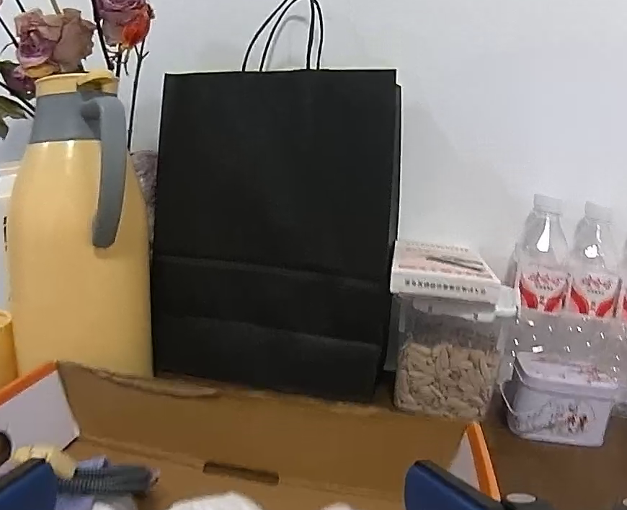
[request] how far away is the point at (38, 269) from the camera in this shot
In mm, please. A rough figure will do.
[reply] 429 millimetres.
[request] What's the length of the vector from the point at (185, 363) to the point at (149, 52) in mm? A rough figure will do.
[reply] 406 millimetres.
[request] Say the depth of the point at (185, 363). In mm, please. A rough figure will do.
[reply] 575 millimetres.
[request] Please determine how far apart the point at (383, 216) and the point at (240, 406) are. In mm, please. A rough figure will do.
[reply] 225 millimetres.
